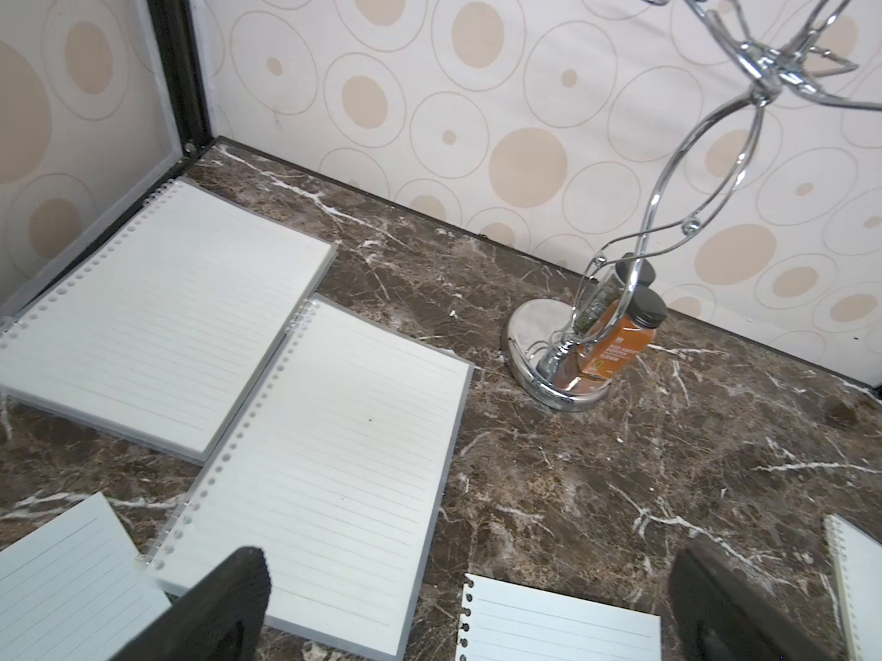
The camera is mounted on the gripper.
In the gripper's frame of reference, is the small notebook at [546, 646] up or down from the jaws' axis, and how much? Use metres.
0.266 m down
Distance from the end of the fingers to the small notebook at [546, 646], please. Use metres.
0.300 m
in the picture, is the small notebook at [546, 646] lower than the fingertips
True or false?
true
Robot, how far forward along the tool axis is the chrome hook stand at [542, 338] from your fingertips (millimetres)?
372 mm
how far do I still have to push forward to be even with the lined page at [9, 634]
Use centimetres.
7.8 cm
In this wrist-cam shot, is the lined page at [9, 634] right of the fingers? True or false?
false
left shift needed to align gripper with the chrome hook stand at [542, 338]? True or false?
false
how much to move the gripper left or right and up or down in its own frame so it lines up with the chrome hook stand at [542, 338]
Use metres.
0.090 m to the right; 0.130 m down
